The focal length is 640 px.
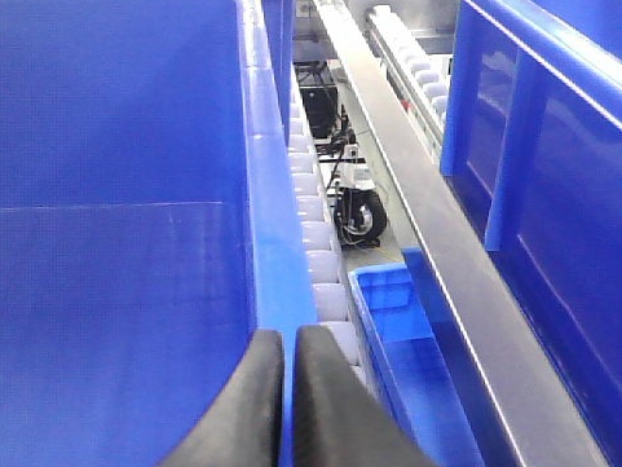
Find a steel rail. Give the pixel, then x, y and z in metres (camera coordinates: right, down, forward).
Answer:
[462, 318], at (0.079, 0.044, 0.336)

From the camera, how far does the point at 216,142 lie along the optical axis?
0.447 meters

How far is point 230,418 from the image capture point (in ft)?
0.276

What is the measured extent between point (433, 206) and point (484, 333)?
0.373 ft

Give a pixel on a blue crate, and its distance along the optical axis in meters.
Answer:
(269, 162), 0.227 meters

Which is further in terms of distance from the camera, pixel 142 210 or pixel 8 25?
pixel 142 210

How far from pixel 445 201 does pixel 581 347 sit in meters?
0.125

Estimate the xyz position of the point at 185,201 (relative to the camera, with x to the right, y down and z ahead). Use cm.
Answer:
(-9.4, -2.4, 47.2)

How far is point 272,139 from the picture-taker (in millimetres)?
243

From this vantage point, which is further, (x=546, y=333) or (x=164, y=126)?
(x=164, y=126)

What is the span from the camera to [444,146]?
502 mm

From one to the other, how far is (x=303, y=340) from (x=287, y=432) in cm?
1.7

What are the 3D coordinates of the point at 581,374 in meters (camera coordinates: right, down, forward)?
(0.142, 0.074, 0.345)

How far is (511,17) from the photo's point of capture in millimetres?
345

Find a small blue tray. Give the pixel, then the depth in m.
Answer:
[391,298], 1.054 m

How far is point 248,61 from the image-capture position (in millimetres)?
312

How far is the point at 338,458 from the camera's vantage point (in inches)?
3.00

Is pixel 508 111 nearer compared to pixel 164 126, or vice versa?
pixel 508 111

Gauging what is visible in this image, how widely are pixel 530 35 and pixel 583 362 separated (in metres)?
0.171

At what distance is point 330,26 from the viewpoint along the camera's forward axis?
76.4 cm
